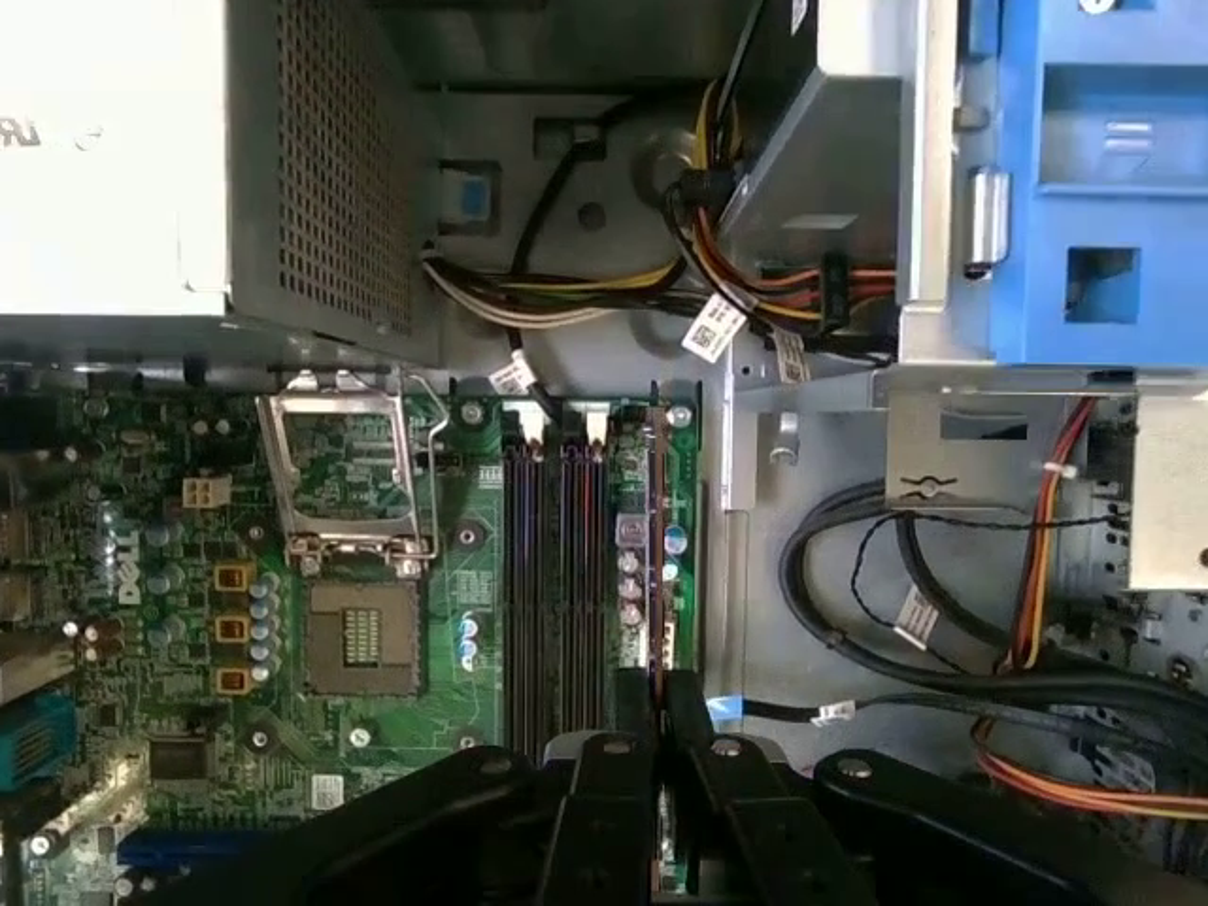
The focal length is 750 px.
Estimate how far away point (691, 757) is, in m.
0.114
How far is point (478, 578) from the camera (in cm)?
26.3
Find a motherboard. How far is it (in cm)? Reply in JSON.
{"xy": [191, 569], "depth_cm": 26.2}
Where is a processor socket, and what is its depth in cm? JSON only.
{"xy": [363, 633], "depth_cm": 26.3}
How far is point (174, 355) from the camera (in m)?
0.209
